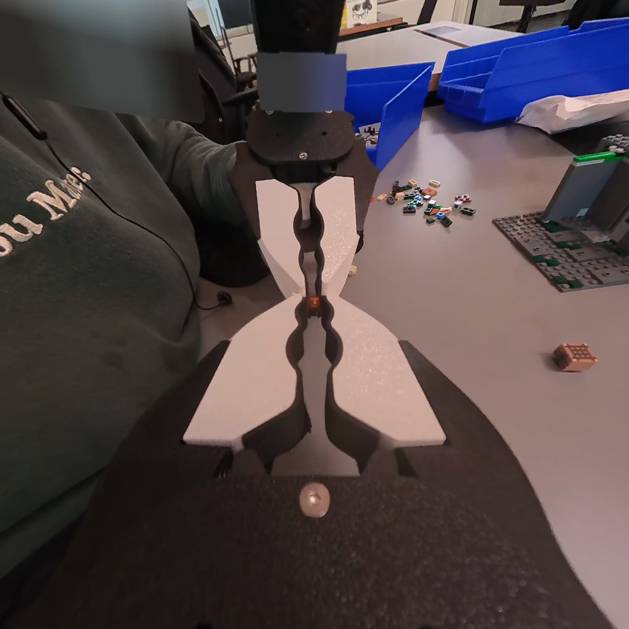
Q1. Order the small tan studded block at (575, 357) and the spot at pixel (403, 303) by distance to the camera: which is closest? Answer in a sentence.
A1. The small tan studded block at (575, 357) is closest.

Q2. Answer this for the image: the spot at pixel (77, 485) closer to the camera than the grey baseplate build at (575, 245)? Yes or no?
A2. yes

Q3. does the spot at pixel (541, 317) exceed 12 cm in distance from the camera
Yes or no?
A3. yes

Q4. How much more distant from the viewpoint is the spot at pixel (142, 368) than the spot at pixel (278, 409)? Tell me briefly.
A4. 12.4 cm, approximately.

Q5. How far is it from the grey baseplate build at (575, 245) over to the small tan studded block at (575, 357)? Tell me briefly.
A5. roughly 15.7 cm

